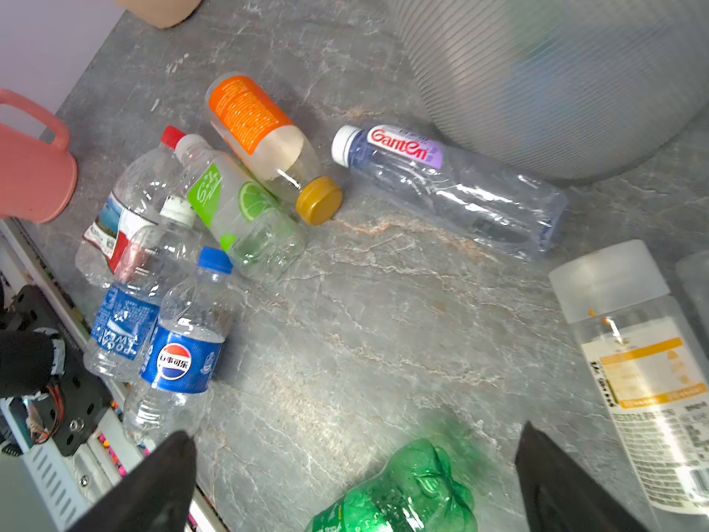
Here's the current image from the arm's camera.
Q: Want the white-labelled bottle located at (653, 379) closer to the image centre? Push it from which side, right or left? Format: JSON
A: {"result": "right"}
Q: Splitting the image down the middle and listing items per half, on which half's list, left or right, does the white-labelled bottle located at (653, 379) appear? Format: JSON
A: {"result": "right"}
